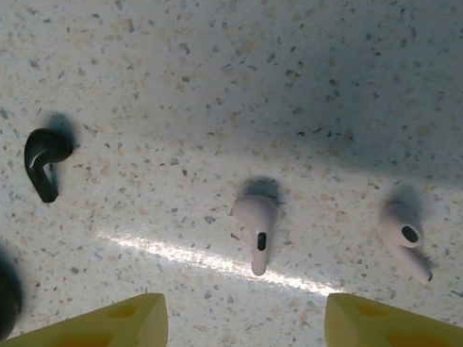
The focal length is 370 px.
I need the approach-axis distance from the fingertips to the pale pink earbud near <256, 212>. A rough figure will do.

around 0.04 m

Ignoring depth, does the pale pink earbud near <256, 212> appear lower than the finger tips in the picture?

no

